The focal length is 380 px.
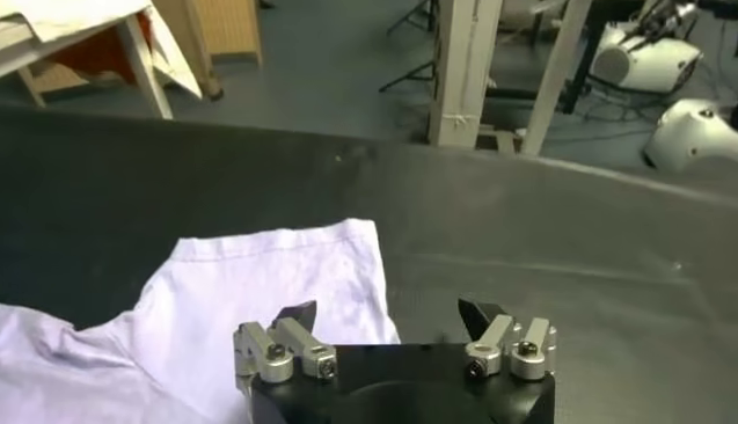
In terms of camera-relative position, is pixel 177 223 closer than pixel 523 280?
No

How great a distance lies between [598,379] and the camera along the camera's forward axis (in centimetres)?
21.5

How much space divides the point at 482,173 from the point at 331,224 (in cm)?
15.0

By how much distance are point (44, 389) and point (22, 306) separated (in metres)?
0.07

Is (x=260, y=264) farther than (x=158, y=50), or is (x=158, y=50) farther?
(x=158, y=50)

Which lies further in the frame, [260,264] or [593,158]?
[593,158]

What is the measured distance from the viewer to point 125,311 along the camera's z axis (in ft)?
0.82

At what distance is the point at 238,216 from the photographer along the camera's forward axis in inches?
12.41

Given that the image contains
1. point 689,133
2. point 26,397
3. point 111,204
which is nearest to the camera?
point 26,397

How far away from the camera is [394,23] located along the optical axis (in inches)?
126.86

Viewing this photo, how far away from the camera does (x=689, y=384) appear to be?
0.698ft

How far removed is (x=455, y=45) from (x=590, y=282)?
2.884 feet

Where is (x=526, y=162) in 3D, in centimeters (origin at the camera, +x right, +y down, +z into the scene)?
(15.1, -4.7, 36.5)

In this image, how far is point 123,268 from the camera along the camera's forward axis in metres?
0.28

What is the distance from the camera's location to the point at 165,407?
8.06 inches

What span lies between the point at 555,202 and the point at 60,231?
40.9 cm

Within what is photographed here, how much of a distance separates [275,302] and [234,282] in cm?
3.6

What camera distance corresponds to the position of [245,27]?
2.38 m

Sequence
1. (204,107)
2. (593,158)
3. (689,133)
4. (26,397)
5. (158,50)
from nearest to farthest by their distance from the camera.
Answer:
(26,397), (158,50), (689,133), (593,158), (204,107)

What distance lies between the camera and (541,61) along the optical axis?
2.61 m

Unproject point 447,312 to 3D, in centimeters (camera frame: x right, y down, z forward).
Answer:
(5.2, 6.6, 24.8)

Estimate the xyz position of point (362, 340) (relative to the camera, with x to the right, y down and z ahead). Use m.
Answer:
(-0.004, 0.079, 0.234)

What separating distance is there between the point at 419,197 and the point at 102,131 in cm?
35.1
